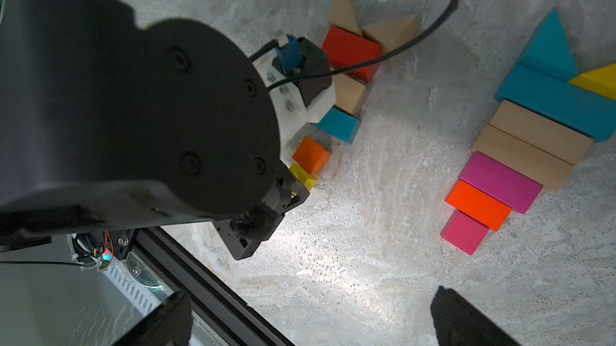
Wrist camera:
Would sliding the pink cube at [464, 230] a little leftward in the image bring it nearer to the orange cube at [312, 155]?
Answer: yes
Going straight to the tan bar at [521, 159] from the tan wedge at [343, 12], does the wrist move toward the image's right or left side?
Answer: right
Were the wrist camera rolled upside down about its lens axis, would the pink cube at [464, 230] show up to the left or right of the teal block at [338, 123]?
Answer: left
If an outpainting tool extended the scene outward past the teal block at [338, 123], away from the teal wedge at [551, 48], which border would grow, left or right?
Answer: left
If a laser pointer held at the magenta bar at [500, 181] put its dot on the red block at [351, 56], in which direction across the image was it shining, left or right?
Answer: left
